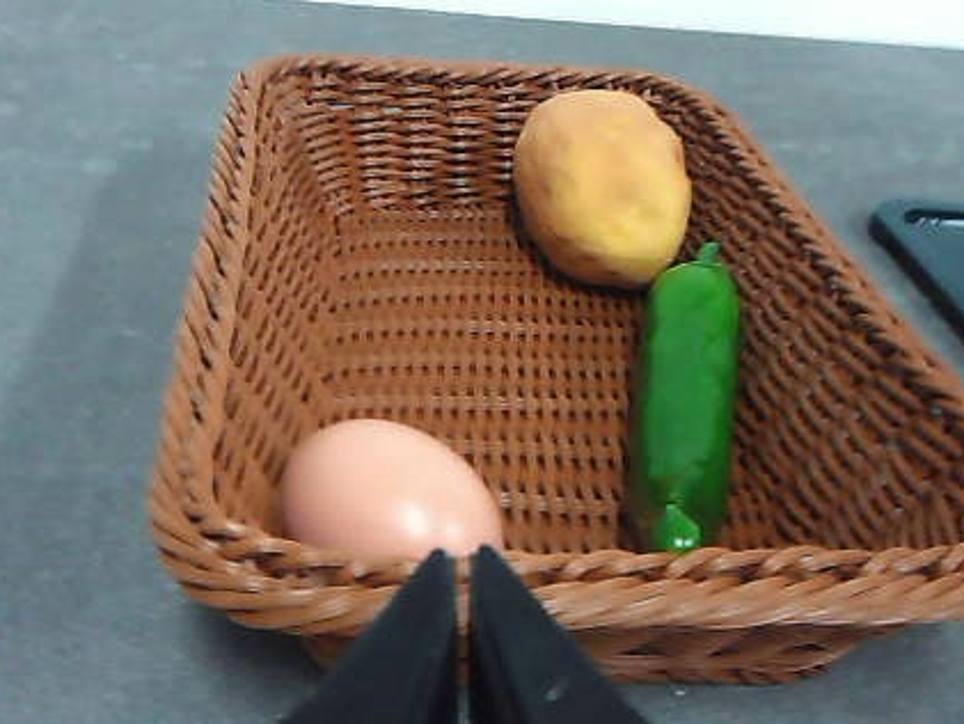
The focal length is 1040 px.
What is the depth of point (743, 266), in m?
0.35
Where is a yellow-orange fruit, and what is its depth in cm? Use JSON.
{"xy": [601, 189], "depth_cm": 36.4}
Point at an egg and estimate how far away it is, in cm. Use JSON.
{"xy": [383, 489], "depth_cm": 23.5}
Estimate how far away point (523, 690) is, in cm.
8.8
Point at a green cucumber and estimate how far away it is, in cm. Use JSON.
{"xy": [685, 397], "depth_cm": 29.6}
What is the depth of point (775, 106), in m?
0.61
